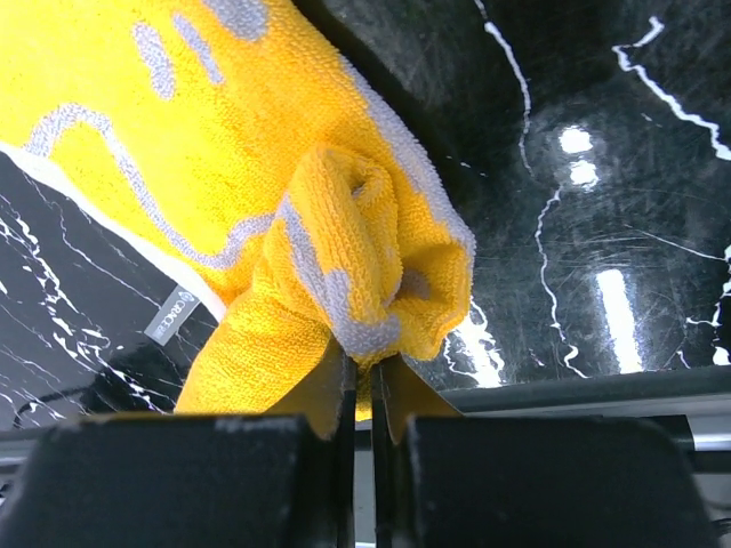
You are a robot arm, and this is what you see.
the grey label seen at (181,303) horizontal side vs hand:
left
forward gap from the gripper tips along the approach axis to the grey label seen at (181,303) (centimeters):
5
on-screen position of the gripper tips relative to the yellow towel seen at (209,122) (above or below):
below
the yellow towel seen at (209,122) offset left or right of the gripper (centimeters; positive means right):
-5
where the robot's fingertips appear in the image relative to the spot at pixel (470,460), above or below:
above
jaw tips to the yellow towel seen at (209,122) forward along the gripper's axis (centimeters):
4
